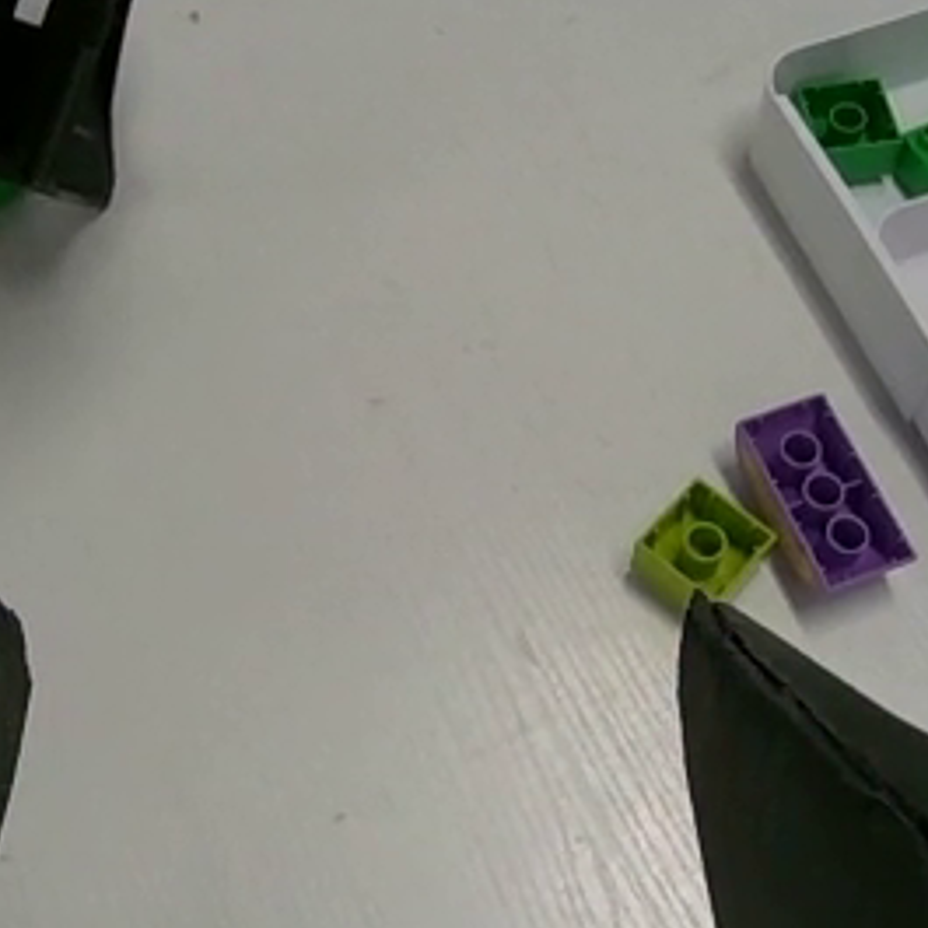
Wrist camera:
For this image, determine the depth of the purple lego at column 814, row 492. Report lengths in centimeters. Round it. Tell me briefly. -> The purple lego at column 814, row 492 has a depth from the camera of 45 centimeters.
